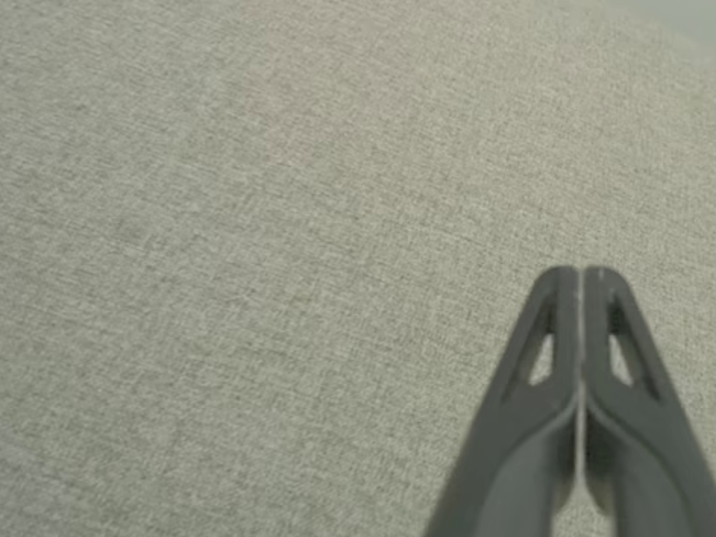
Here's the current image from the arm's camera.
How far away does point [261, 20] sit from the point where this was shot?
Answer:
12.2 inches
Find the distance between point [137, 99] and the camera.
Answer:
10.4 inches
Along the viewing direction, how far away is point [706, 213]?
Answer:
11.0 inches
